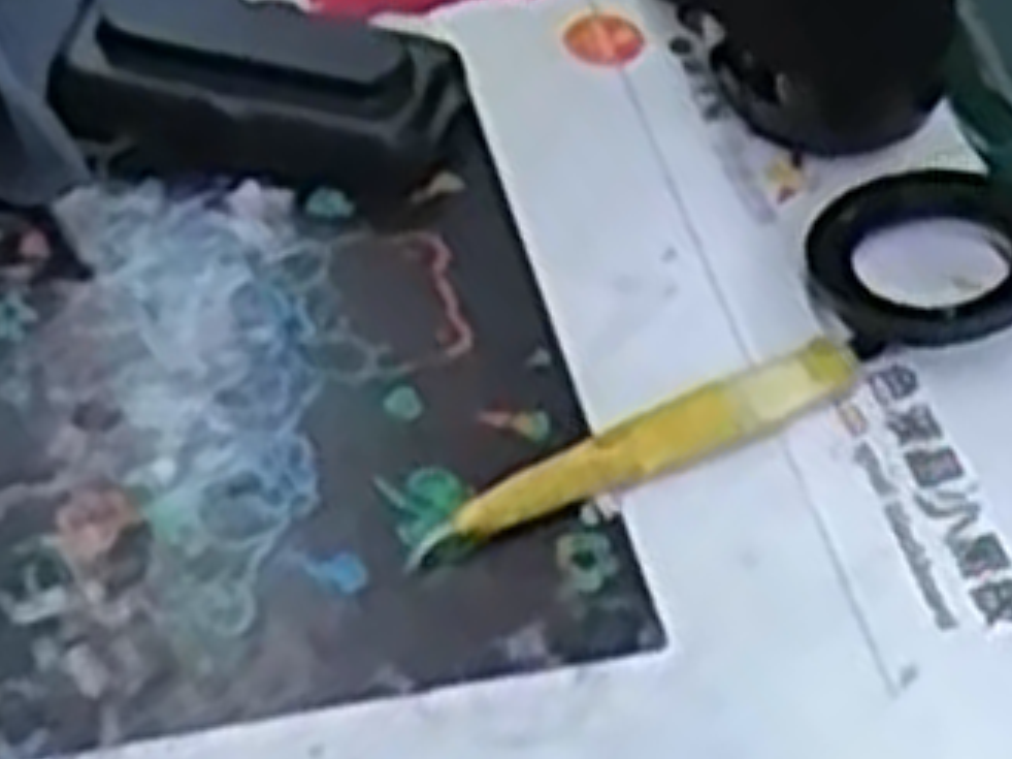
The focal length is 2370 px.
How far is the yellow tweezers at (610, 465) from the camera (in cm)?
55.1
